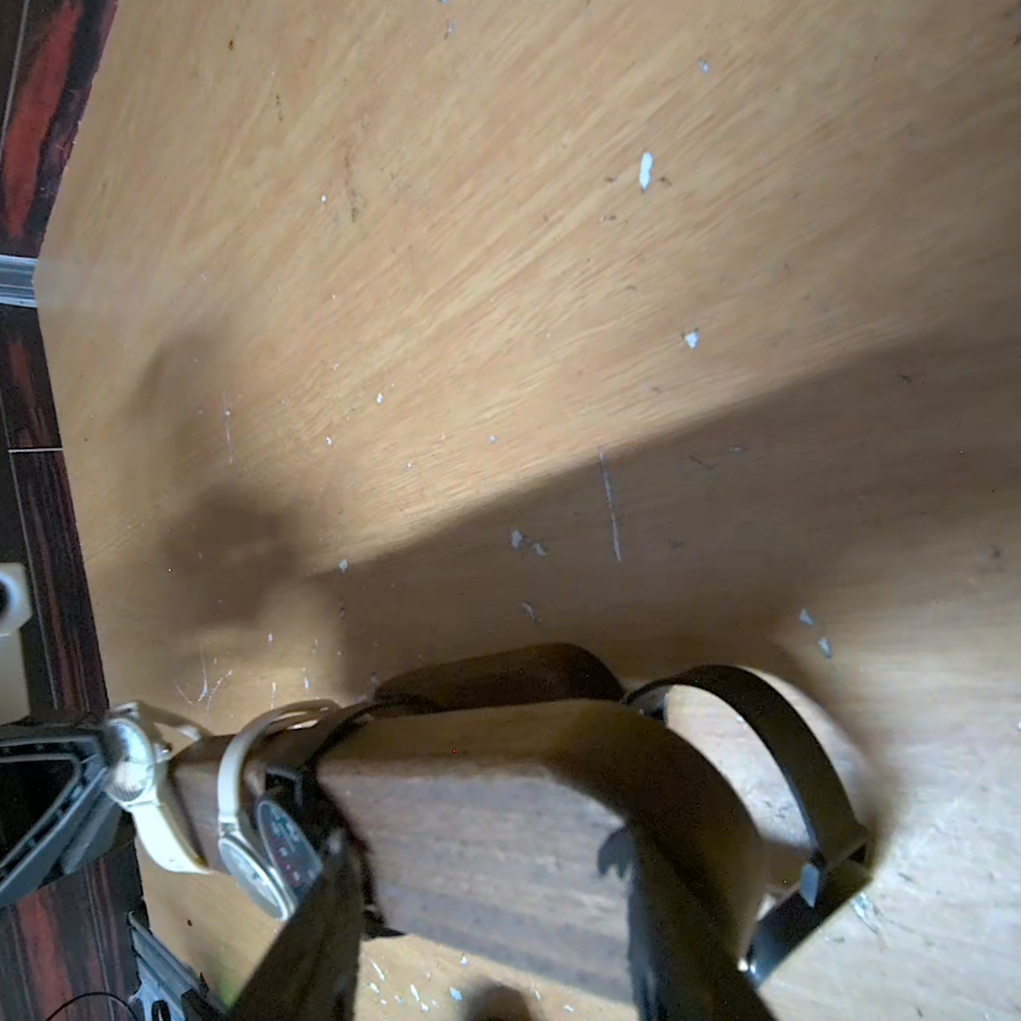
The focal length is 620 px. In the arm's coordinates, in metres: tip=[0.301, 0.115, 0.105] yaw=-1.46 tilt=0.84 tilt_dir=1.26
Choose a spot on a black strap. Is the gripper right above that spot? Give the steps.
Black strap: pixel (834, 875)
Where the gripper would land: (552, 834)
Error right in the image ≈ 0.027 m
Error up in the image ≈ -0.024 m
Image right, in the arm's axes = (cos(yaw), sin(yaw)) = (cos(-1.46), sin(-1.46)) = (0.111, -0.994)
Image up, in the arm's axes = (-sin(yaw), cos(yaw)) = (0.994, 0.111)
Move = error right × image right + error up × image up = 0.027 × (0.111, -0.994) + (-0.024) × (0.994, 0.111) = (-0.021, -0.030) m
New position = tip + move = (0.301, 0.115) + (-0.021, -0.030) = (0.280, 0.085) m
Length of the move = √((-0.021)² + (-0.030)²) = 0.037 m
Lined up (within 0.02 m)? 0.037 ≥ 0.02, so no
